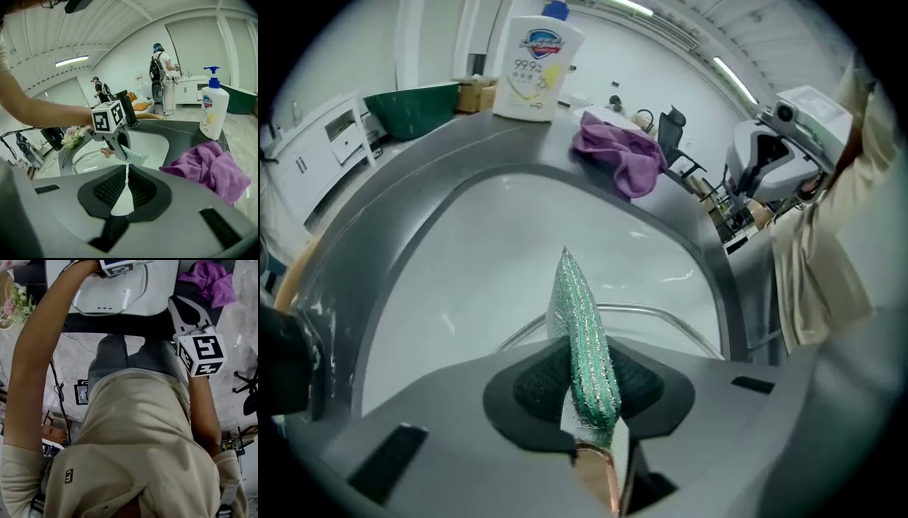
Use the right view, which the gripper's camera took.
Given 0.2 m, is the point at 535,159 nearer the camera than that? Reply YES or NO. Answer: YES
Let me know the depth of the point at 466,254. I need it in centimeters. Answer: 8.7
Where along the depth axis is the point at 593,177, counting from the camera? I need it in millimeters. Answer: 156
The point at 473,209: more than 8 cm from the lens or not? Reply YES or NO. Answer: YES
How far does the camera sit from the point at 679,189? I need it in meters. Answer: 0.272
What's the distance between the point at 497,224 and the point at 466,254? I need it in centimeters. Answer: 3.4
